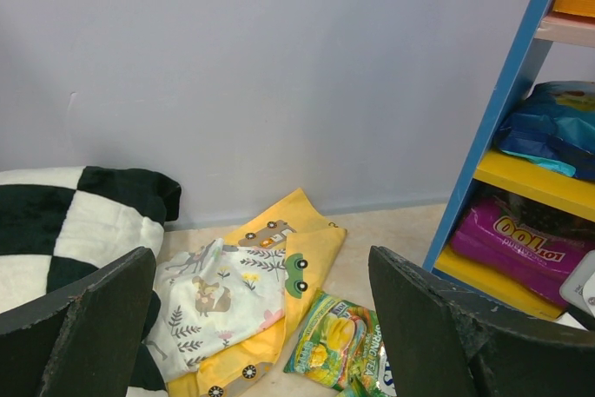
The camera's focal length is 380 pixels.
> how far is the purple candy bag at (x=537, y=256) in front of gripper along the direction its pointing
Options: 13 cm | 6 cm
13 cm
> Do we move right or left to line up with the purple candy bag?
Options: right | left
right
